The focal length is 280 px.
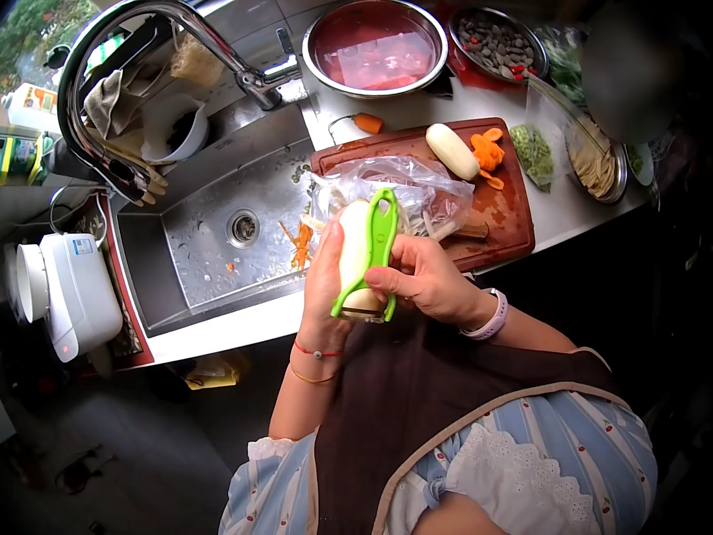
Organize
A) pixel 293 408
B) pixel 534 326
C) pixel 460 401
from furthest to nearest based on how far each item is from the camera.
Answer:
pixel 293 408
pixel 534 326
pixel 460 401

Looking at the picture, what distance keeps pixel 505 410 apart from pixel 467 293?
11.4cm

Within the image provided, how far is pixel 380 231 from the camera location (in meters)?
0.253

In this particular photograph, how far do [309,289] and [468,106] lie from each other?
47.8 centimetres

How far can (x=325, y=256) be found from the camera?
0.288 metres

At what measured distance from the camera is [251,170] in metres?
0.713

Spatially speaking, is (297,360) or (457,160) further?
(457,160)

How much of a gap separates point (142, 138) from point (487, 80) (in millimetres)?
746

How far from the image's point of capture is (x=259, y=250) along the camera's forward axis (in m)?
0.745

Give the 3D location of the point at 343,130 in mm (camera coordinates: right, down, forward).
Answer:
(-23, -266, 486)

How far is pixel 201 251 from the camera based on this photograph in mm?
760

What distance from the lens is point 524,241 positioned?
0.466m

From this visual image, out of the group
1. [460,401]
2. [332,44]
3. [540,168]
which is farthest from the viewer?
[540,168]

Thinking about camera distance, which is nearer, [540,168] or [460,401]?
[460,401]

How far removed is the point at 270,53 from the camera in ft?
1.413

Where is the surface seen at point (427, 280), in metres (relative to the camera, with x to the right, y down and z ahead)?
(0.063, 0.011, 0.238)

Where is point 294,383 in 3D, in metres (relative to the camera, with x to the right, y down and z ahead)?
(-0.074, 0.140, 0.304)

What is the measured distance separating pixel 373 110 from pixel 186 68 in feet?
1.192

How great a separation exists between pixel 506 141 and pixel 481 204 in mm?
148

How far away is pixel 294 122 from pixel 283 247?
1.113 ft

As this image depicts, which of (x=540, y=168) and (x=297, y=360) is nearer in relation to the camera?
(x=297, y=360)

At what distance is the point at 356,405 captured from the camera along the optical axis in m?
0.245

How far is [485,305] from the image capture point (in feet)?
0.819
